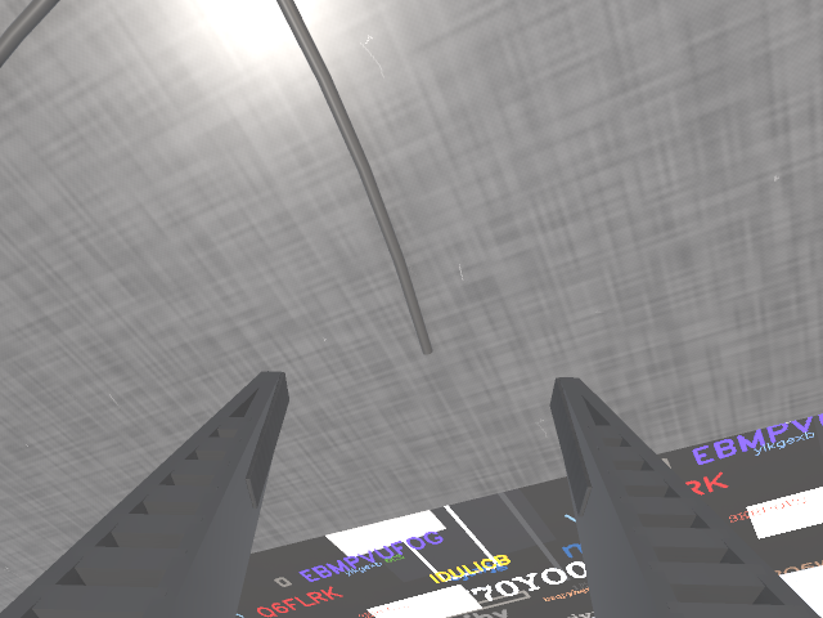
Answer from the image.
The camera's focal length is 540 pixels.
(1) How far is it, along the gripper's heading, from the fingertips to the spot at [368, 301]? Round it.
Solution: About 0.10 m
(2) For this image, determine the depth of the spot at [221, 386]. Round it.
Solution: About 0.24 m
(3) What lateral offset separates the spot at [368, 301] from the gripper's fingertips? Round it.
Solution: 0.02 m left
